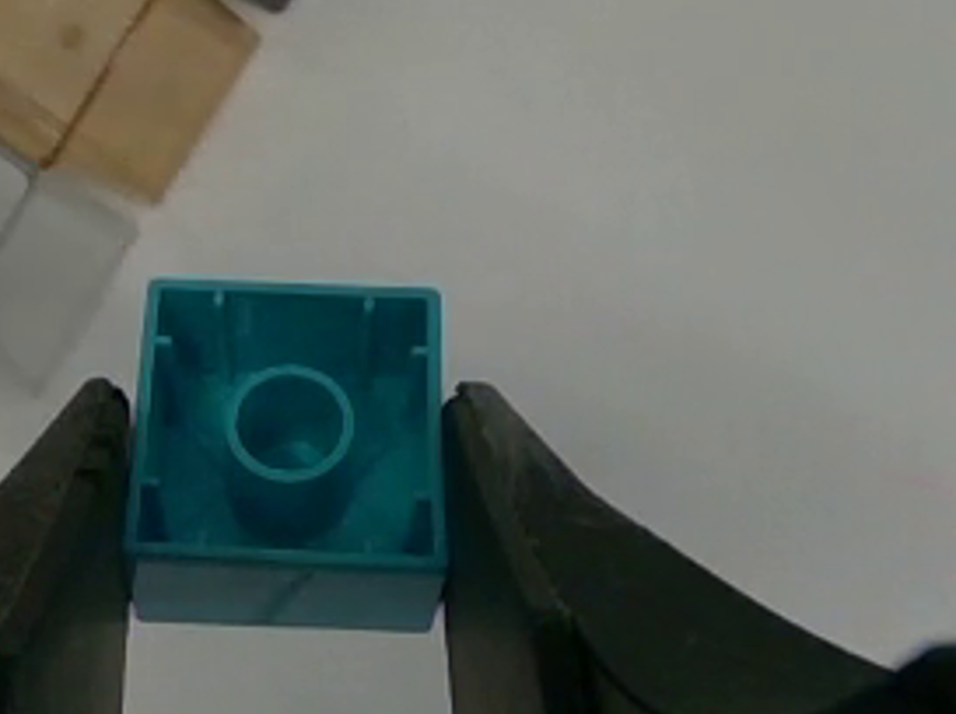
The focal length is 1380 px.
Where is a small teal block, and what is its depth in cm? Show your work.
Pixel: (285, 502)
Opposite edges: (284, 626), (295, 286)
Size in pixels = sqrt((295 - 284)^2 + (626 - 286)^2) = 340 px
Real size ≈ 3.5 cm
Distance from the camera = focal length * real size / size in pixels = 1380 * 3.5 / 340 = 14.2 cm
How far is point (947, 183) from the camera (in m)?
0.369
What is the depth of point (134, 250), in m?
0.484
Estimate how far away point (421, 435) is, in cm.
14.4
